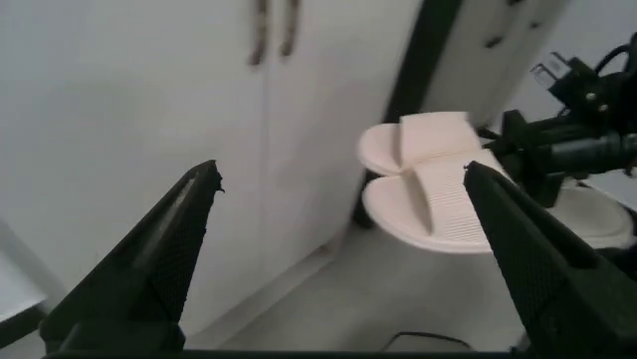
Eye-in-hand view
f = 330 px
Prompt: Find the white slippers and give the pixel. Answer in JSON.
Response: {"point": [428, 184]}

Prompt: From the camera, how far is the point at column 341, row 57 (m)? Answer in JSON.
Response: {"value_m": 0.459}

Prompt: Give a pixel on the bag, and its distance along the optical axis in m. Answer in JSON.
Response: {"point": null, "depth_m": null}

